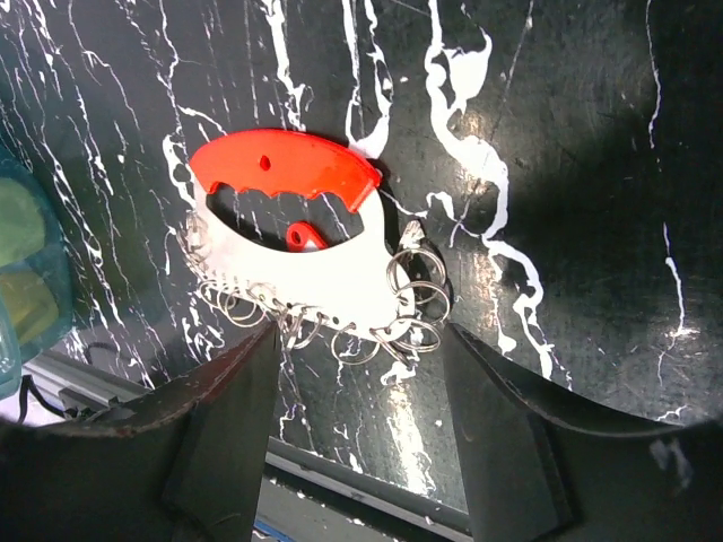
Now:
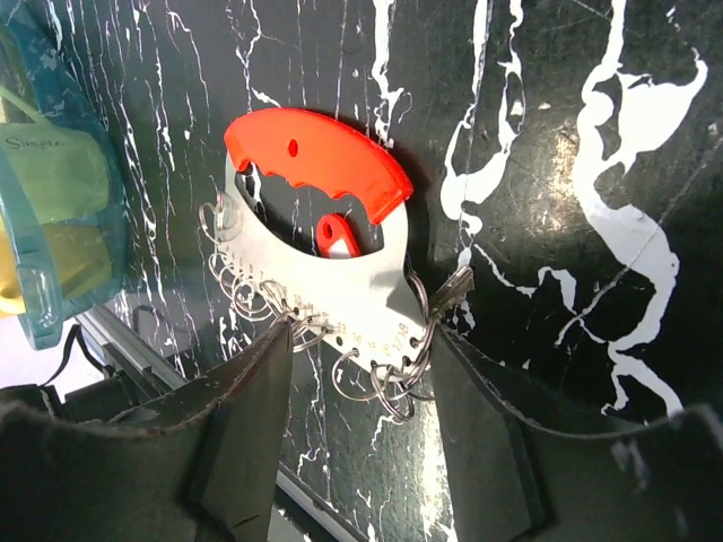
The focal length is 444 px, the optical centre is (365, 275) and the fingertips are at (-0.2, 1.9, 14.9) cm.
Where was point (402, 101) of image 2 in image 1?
[306, 93]
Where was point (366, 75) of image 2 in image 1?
[274, 78]
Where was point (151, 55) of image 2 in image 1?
[72, 93]
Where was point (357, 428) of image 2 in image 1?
[323, 372]
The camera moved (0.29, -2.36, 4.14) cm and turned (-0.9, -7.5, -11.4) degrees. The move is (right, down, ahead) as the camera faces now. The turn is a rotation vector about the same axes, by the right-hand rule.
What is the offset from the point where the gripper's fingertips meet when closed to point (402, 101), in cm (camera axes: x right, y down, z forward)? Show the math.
Match in image 1: (306, 93)
Lens distortion: small
Corrected for the turn = (306, 93) rotated by (0.9, 7.5, 11.4) degrees = (402, 83)
Disparity in y = 83 - 101 = -18 px
Pixels from centre = 83 - 275 = -192 px
Depth = (focal length × move down - pixels from centre × move ahead) / disparity = (444 × (-2.36) - (-192) × 4.14) / (-18) = (-1047.84 - (-794.88)) / (-18) = -252.96 / (-18) = 14.1 cm
Right of the camera = (x - centre x) × depth / focal length = (402 - 365) × 14.1 / 444 = 1.2 cm
Down from the camera = (y - centre y) × depth / focal length = (101 - 275) × 14.1 / 444 = -5.5 cm
From the fingertips = (right, down, depth) - fingertips = (1.2, -5.5, 14.1) - (-0.2, 1.9, 14.9) = (1.4, -7.4, -0.8) cm
Between the fingers? no
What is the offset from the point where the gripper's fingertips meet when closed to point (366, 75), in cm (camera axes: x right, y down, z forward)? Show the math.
Match in image 1: (274, 78)
Lens distortion: small, but the parallax is too slight for a reliable depth
Depth ≈ 14.6 cm
Right of the camera = (x - centre x) × depth / focal length = (366 - 365) × 14.6 / 444 = 0.0 cm
Down from the camera = (y - centre y) × depth / focal length = (75 - 275) × 14.6 / 444 = -6.6 cm
From the fingertips = (right, down, depth) - fingertips = (0.0, -6.6, 14.6) - (-0.2, 1.9, 14.9) = (0.2, -8.5, -0.3) cm
Between the fingers? no
